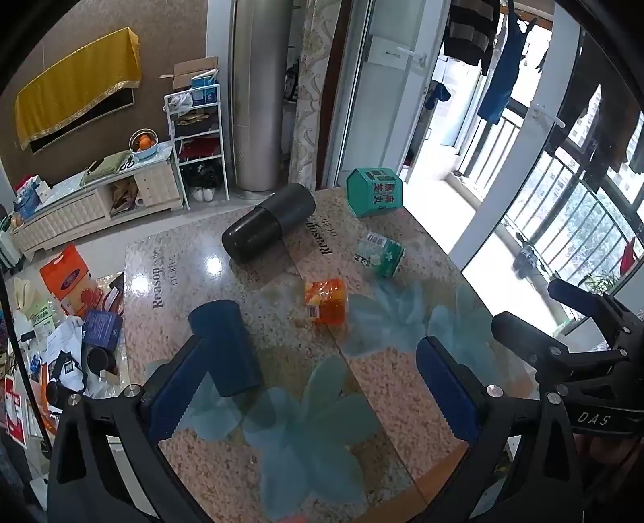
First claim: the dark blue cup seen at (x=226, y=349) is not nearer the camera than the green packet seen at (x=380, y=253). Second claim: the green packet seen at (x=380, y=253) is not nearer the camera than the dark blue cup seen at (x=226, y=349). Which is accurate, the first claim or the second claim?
the second claim
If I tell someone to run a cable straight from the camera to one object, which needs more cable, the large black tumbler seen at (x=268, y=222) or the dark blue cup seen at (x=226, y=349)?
the large black tumbler
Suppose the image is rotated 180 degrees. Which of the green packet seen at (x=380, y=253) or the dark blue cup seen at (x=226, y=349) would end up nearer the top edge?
the dark blue cup
